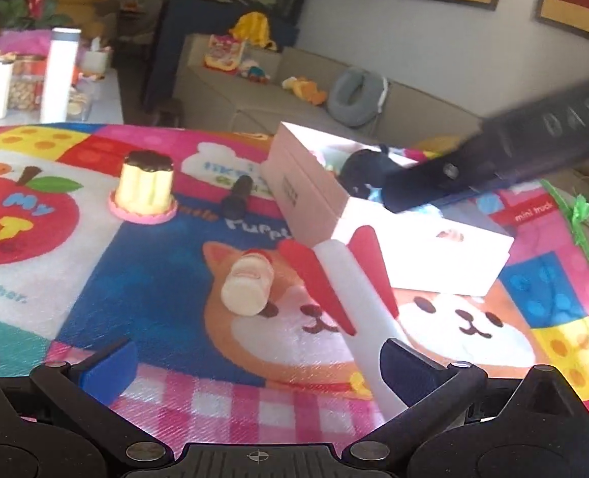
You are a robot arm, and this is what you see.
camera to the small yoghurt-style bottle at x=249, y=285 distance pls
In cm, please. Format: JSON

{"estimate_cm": 24.1}

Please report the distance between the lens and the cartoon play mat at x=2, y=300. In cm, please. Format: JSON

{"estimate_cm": 15.6}

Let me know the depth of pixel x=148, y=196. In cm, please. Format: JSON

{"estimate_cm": 26.7}

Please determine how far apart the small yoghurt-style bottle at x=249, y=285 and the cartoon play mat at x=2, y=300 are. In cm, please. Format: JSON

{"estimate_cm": 15.1}

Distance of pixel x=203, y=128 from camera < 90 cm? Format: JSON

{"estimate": false}

